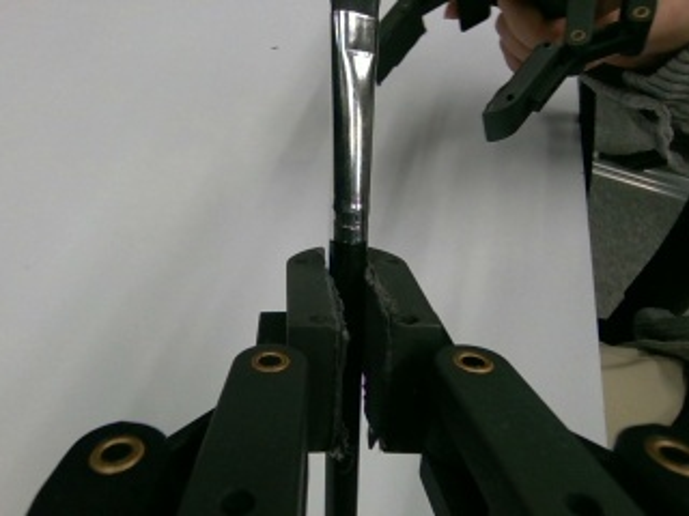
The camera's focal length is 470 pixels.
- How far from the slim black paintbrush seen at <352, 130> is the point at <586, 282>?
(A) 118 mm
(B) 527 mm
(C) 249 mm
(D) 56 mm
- (C) 249 mm
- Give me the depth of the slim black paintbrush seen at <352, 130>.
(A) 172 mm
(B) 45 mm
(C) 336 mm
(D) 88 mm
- (D) 88 mm
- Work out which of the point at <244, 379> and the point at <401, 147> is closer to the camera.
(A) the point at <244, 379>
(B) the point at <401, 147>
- (A) the point at <244, 379>
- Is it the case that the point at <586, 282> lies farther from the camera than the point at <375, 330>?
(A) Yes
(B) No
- (A) Yes
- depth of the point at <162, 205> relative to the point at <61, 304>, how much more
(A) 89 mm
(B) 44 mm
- (B) 44 mm
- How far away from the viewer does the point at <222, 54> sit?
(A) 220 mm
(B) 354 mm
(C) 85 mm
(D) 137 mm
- (B) 354 mm
